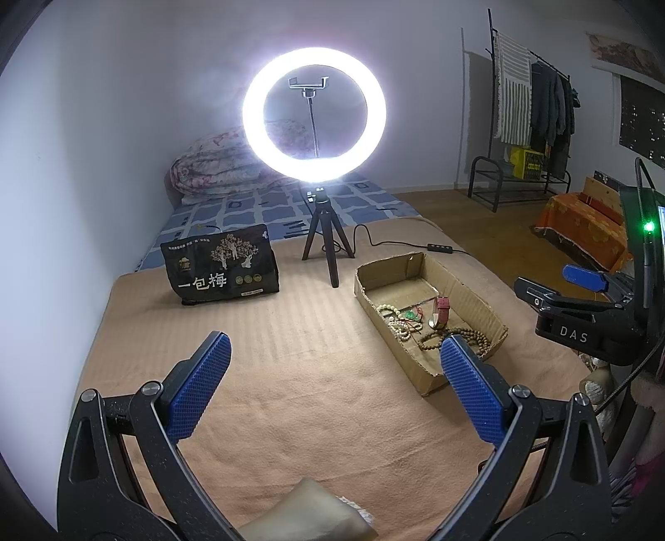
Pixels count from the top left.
Prompt: What depth would a depth sensor at the camera report for pixel (196, 259)? I need it in inches.
Response: 18.3in

Prompt: What's the distance from my viewpoint to pixel (168, 324)? I need it in inches.
Response: 17.5in

Prompt: Which is at less depth: pixel (510, 330) or pixel (121, 186)?
Response: pixel (510, 330)

Prompt: How far are pixel (153, 327) and pixel (420, 292) from each other? I need it in inches.
Response: 22.3in

Prompt: From the camera, how far is pixel (183, 184)? I need it in inches.
Response: 40.1in

